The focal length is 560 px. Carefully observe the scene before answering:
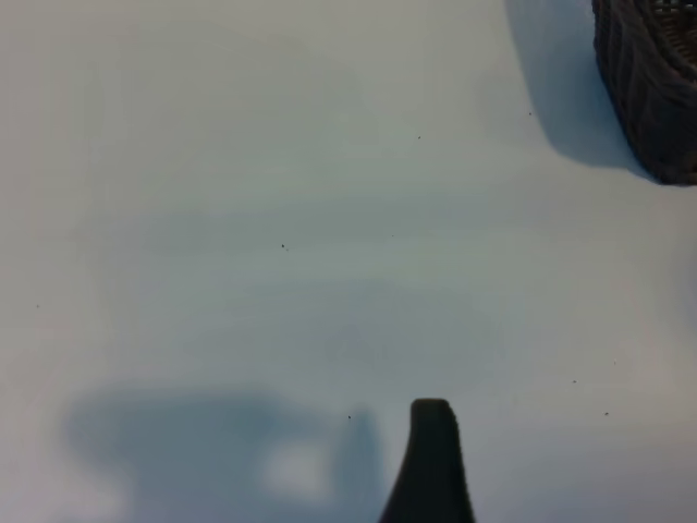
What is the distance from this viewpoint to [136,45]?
0.395 metres

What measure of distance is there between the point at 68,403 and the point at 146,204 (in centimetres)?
11.7

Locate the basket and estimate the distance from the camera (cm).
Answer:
(653, 88), 29.7 cm

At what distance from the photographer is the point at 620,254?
0.315m

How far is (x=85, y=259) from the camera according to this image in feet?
1.040

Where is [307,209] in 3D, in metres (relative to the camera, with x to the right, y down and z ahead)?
(-0.028, -0.022, 0.329)

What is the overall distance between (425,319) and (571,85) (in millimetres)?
195

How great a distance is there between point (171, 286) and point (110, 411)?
7.0 cm

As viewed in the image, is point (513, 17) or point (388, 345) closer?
point (388, 345)

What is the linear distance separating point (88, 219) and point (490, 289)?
23.3 centimetres

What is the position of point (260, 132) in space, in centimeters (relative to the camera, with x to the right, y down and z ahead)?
(-6.0, -7.3, 35.6)

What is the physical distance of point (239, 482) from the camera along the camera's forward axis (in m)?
0.262

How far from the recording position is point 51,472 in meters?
0.265

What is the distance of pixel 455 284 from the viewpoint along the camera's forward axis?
12.02 inches

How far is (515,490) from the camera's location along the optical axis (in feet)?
0.851

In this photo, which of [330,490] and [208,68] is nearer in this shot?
[330,490]

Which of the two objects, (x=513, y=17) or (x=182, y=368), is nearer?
(x=182, y=368)

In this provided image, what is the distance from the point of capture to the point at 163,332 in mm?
296
